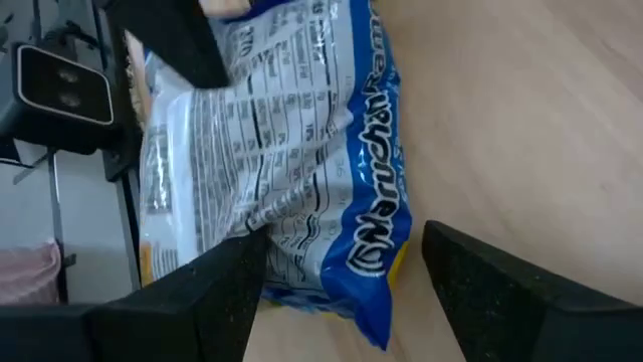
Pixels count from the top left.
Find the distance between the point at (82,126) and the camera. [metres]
0.19 m from the camera.
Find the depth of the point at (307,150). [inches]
It's about 4 in away.
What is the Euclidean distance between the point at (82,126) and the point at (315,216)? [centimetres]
approx 17 cm
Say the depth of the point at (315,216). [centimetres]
Roughly 10 cm.
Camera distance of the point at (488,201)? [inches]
I'd say 4 in.
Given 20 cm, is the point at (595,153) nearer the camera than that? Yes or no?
Yes.
